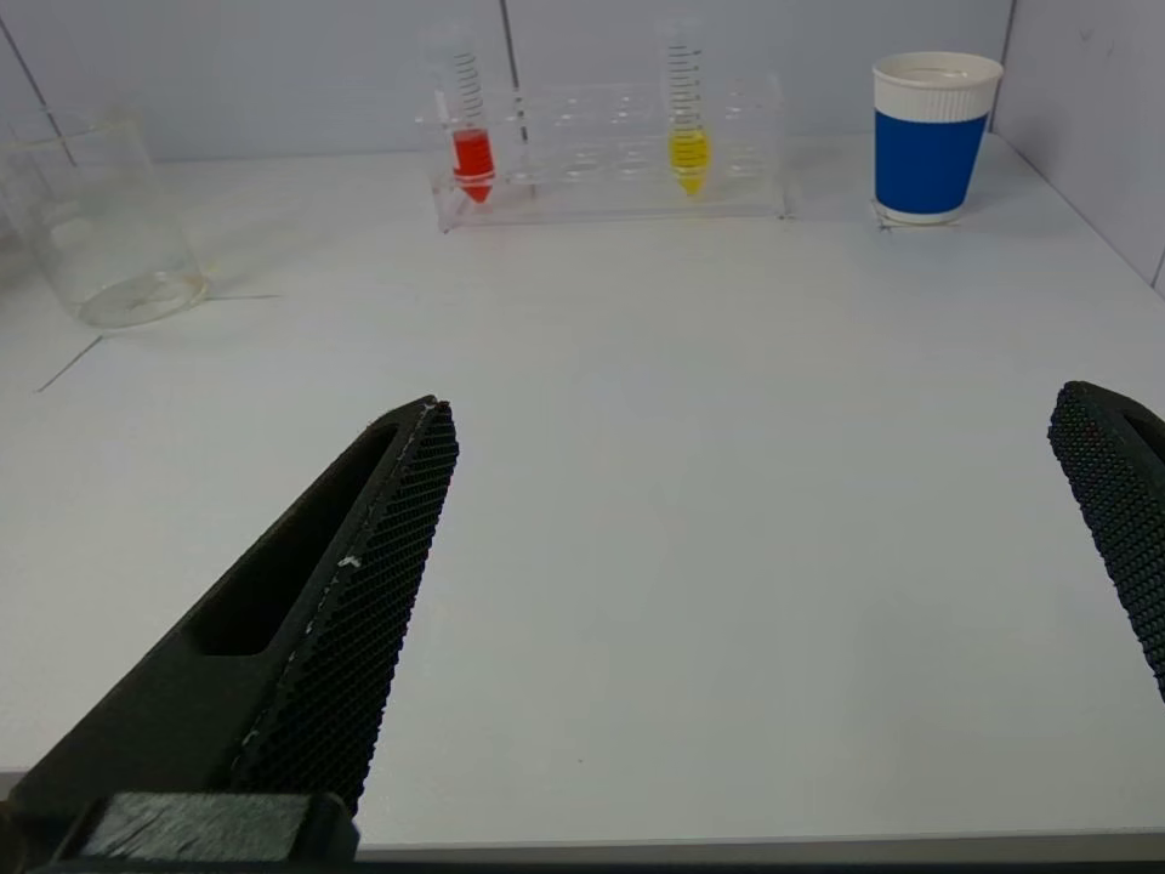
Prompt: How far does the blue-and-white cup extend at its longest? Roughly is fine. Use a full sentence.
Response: At its longest, the blue-and-white cup measures roughly 110 mm.

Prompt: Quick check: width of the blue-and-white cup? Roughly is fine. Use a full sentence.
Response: Width-wise, the blue-and-white cup comes in at 63 mm.

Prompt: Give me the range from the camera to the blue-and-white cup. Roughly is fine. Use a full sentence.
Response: The range from the camera to the blue-and-white cup is 454 mm.

